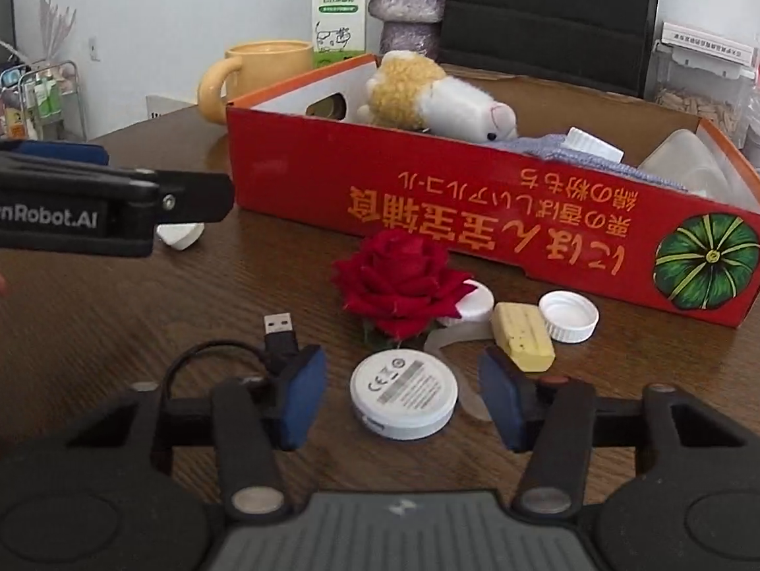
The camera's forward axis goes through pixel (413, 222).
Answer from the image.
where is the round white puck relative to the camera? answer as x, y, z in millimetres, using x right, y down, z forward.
(0, 57, 175)
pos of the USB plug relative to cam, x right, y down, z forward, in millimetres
(-54, 38, 208)
